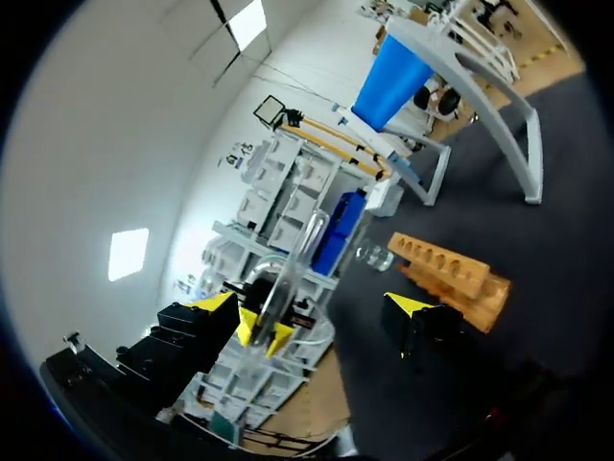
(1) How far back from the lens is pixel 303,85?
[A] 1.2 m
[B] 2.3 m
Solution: B
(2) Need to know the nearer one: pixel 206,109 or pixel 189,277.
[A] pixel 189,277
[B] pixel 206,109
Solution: B
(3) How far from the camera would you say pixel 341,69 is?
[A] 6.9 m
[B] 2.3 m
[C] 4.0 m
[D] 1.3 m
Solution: B
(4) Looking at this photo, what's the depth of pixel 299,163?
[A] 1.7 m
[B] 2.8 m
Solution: A
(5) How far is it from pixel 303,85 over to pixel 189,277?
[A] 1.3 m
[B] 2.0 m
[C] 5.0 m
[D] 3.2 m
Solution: D
